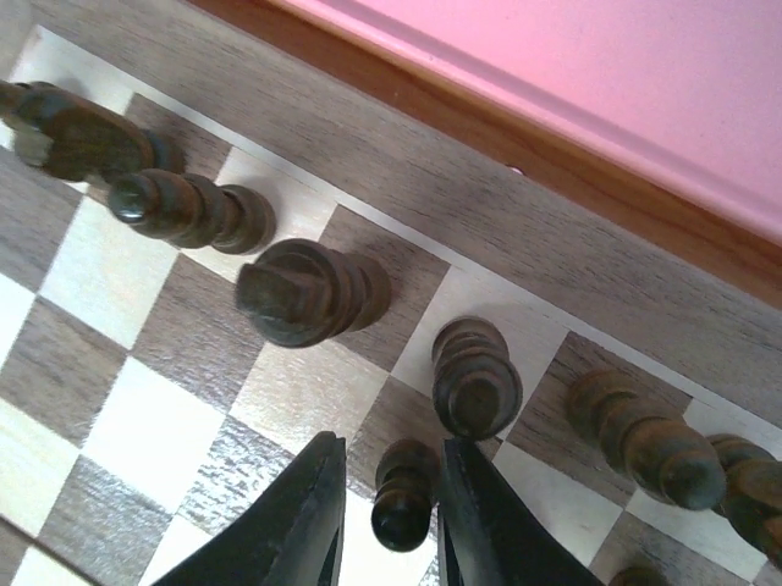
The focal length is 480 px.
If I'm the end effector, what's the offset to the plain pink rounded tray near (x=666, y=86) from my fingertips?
Travel 70 mm right, 67 mm up and 66 mm forward.
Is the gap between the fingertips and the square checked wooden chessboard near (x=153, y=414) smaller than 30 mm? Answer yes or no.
no
